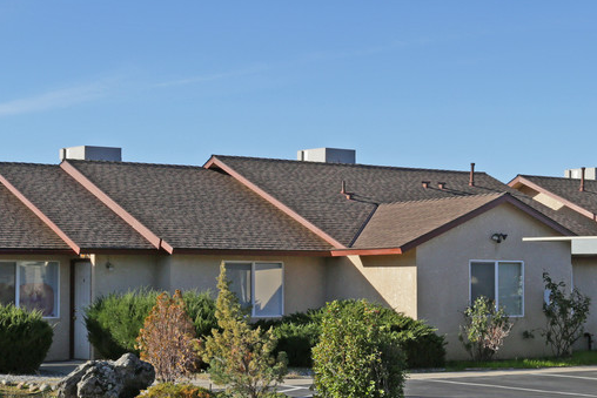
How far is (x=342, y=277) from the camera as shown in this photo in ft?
94.1

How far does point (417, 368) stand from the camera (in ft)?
81.5

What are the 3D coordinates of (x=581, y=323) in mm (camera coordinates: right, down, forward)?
(6808, 3003, 27897)

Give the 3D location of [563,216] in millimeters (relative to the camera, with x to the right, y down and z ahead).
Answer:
(7793, 512, 34186)

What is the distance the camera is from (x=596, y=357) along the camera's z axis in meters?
27.7

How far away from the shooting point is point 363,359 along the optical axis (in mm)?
15836

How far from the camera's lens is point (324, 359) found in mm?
16234

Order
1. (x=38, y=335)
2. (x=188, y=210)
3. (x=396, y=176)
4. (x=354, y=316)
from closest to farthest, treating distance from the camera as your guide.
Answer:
1. (x=354, y=316)
2. (x=38, y=335)
3. (x=188, y=210)
4. (x=396, y=176)

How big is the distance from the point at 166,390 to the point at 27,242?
12.7 meters

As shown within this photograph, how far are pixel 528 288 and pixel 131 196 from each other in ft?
33.1

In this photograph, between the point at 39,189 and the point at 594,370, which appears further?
the point at 39,189

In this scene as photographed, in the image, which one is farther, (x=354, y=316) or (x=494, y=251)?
(x=494, y=251)

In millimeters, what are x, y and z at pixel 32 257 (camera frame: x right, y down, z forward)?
(-5951, 1333, 27106)

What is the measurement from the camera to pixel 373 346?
15978 millimetres

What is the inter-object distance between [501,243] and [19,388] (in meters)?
12.1

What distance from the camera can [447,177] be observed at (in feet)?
120

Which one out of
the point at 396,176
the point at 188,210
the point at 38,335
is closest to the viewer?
the point at 38,335

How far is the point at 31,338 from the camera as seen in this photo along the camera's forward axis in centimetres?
2365

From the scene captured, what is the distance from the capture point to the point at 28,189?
2966cm

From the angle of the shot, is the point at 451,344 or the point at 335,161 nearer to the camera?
the point at 451,344

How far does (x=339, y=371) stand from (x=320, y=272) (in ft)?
43.2

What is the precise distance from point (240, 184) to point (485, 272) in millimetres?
8503

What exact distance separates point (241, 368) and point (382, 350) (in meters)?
2.22
